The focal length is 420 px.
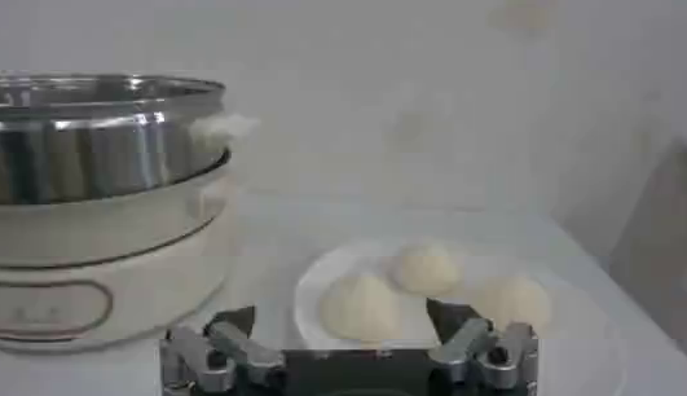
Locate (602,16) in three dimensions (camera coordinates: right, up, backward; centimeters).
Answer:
(40.1, 28.2, -67.8)

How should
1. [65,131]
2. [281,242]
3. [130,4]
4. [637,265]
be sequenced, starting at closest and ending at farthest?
1. [65,131]
2. [281,242]
3. [130,4]
4. [637,265]

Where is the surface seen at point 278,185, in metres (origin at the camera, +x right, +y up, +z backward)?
(-0.121, 0.022, -0.776)

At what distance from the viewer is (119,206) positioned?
330 mm

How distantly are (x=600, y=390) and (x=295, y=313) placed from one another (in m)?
0.261

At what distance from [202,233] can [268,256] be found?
0.177 m

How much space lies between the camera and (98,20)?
0.694 m

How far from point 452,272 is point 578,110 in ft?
1.348

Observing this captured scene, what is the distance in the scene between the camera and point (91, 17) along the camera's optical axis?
0.693m

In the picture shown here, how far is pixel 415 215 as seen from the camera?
2.344ft

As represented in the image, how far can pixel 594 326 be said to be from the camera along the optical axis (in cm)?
41.4

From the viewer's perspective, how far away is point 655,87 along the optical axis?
70.8 centimetres

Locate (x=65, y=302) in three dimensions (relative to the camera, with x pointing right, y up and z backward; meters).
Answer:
(-0.235, -0.088, -0.339)

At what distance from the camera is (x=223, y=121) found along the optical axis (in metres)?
0.408

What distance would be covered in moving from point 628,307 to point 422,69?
447 millimetres

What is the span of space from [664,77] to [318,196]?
598 mm

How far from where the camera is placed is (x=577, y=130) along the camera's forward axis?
73.2 centimetres

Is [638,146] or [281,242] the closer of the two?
[281,242]

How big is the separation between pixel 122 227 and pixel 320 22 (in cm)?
49.0

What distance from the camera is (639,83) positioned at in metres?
0.707

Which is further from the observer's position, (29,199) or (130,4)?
(130,4)

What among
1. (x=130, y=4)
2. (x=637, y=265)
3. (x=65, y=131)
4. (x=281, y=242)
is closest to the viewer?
(x=65, y=131)

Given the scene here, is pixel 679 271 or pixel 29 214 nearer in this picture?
pixel 29 214
